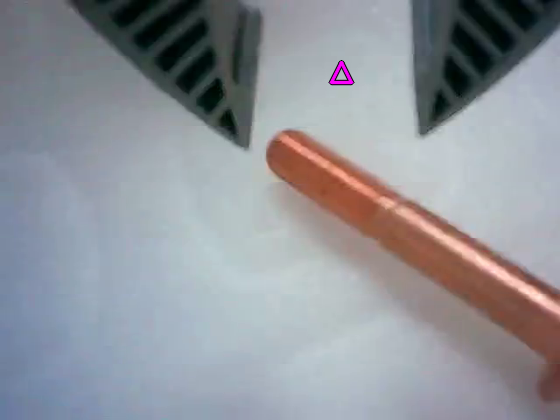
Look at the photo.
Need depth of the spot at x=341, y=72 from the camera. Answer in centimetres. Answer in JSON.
{"estimate_cm": 13.8}
